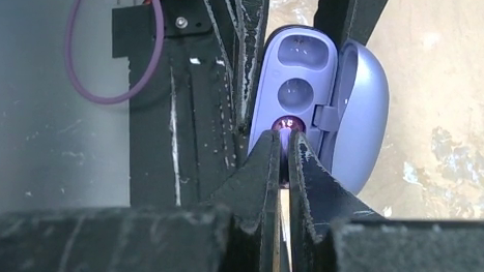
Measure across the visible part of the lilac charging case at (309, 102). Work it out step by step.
Actual size: about 4.5 cm
Edge pixels: (259, 87), (384, 126)
Size in the image = sqrt((384 - 259)^2 + (126 - 87)^2) = 131 px
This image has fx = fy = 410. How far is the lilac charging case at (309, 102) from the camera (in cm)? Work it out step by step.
Depth = focal length * actual size / size in the image = 410 * 4.5 / 131 = 14.1 cm
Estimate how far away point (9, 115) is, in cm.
43.8
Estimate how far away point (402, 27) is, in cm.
49.8
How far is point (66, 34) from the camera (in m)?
0.473
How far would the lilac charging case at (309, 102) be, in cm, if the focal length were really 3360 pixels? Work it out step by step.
Depth = focal length * actual size / size in the image = 3360 * 4.5 / 131 = 115.4 cm
